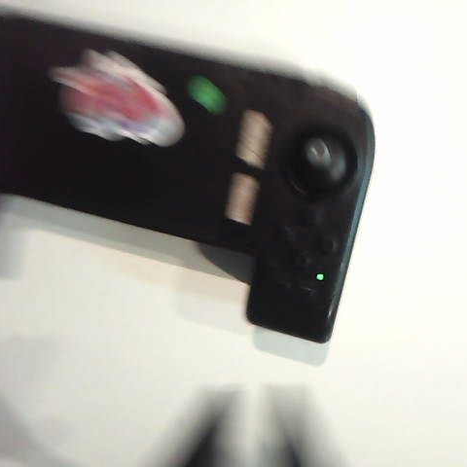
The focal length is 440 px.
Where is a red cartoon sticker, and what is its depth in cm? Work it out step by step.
Position in the image: (110, 99)
Endpoints: (113, 139), (122, 57)
Apparent span = √((122 - 113)² + (139 - 57)²) = 82 px
Actual span ≈ 3.5 cm
Distance from the camera = focal length · actual span / apparent span = 440 · 3.5 / 82 = 18.8 cm
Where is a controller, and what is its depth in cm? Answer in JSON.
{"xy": [237, 158], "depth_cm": 18.9}
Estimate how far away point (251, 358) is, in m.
0.241
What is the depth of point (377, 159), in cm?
21.1
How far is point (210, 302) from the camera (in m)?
0.239
